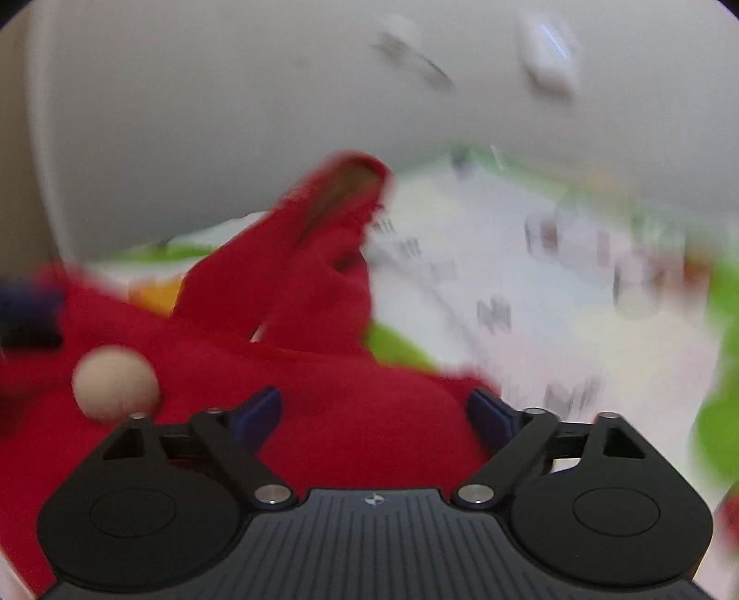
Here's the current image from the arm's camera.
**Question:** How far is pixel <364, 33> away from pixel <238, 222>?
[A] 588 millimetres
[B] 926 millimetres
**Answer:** [A] 588 millimetres

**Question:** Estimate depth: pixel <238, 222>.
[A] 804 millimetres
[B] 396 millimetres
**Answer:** [A] 804 millimetres

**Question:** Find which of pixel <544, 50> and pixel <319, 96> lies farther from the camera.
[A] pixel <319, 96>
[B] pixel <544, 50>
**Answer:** [A] pixel <319, 96>

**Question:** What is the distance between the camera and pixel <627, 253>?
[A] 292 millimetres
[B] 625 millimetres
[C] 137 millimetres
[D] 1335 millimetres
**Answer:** [A] 292 millimetres

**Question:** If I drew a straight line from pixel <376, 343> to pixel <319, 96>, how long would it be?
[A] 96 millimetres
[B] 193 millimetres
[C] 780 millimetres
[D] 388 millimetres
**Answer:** [C] 780 millimetres

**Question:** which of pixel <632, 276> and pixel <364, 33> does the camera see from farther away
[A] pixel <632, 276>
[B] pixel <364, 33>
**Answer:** [B] pixel <364, 33>

